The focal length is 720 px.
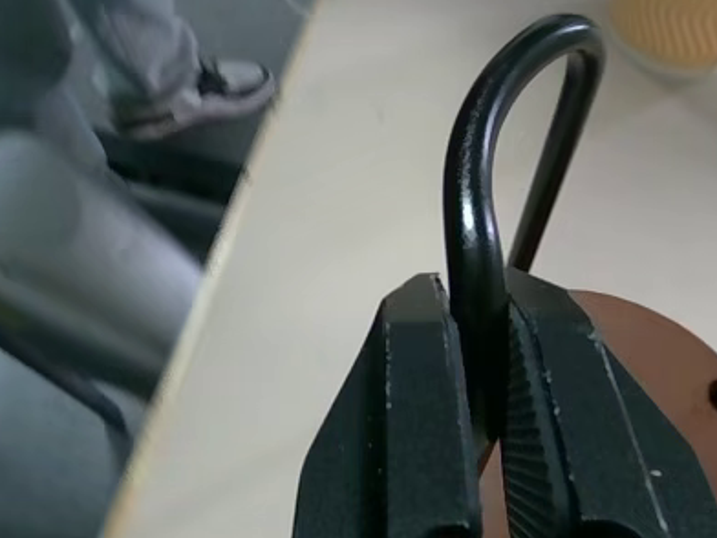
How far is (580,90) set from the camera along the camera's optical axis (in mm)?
114

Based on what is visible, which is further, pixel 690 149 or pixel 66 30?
pixel 66 30

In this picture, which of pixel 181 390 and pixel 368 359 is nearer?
pixel 368 359

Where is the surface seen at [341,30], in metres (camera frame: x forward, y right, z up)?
(0.274, -0.007, 0.093)

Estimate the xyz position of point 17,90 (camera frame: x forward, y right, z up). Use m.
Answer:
(0.736, -0.348, 0.183)

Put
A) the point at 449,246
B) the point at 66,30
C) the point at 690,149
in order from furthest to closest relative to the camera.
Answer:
the point at 66,30, the point at 690,149, the point at 449,246

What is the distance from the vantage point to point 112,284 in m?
0.375

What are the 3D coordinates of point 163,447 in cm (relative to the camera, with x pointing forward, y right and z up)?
(19.7, -5.2, -4.7)

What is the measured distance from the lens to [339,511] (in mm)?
64

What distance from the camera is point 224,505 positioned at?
19.1cm

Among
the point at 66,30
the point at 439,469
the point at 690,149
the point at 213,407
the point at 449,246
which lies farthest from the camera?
the point at 66,30

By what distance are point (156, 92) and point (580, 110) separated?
1013 mm

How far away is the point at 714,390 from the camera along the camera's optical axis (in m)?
0.196

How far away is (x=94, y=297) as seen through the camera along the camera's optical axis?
37.0 centimetres

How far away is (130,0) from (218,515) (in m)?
0.863

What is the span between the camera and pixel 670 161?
251 mm

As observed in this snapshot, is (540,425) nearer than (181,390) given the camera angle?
Yes

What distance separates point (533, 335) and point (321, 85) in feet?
0.657

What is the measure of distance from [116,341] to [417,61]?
22.2 centimetres

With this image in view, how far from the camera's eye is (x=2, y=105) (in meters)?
0.742

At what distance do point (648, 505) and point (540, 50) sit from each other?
0.192ft

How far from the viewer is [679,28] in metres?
0.250

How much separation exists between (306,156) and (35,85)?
61.0 cm
